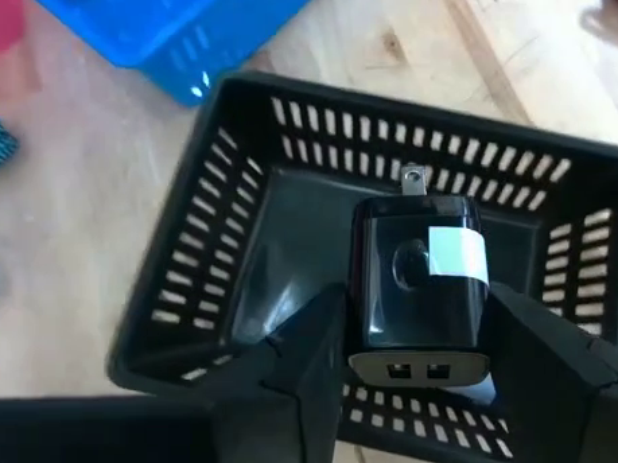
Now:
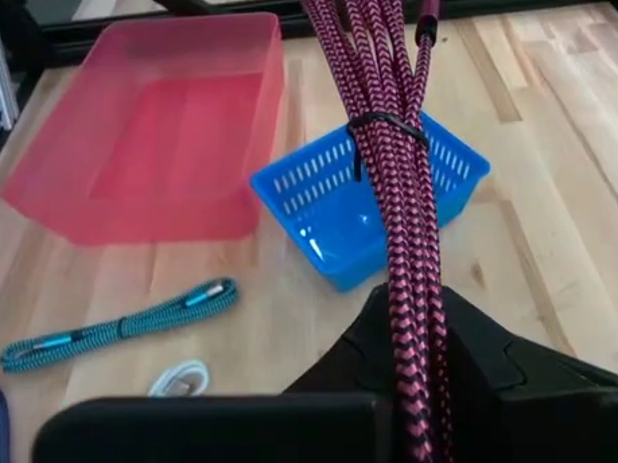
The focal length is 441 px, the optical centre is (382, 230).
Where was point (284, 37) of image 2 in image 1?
out of view
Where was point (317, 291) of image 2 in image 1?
[150, 113]
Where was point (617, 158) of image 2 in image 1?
out of view
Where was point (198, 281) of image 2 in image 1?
out of view
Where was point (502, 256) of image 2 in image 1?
[428, 14]
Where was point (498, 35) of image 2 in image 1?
out of view
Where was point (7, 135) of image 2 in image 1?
out of view
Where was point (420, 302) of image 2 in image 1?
on the gripper
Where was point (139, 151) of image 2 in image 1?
out of view
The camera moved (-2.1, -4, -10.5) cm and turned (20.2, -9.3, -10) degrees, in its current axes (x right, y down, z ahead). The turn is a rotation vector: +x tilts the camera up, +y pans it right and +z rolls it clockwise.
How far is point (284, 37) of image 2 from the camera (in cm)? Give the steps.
Match in image 1: out of view, so can't triangulate
Depth ~ 54.7 cm
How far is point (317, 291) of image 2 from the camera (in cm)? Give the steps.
Match in image 1: (150, 113)
Lens distortion: small
With the camera's turn undone = (150, 113) rotated by (-20.2, 9.3, 10) degrees = (250, 245)
Shift in x = 250 - 317 = -67 px
Pixels from centre = 250 - 382 = -132 px
Depth = (focal length * move right - pixels from centre * move ahead) / shift = (441 * (-2.1) - (-132) * (-10.5)) / (-67) = (-926.1 - 1386) / (-67) = -2312.1 / (-67) = 34.5 cm
